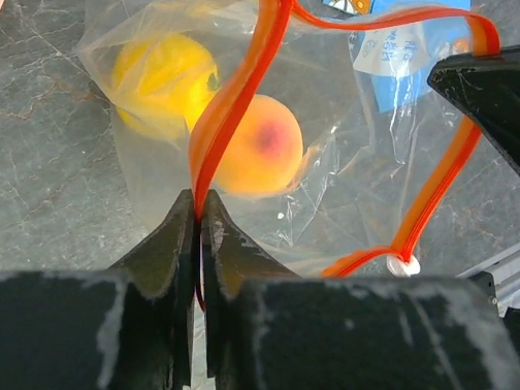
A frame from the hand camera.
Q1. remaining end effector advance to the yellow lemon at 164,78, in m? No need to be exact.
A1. Around 0.16m.

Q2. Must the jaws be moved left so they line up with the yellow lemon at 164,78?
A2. Yes.

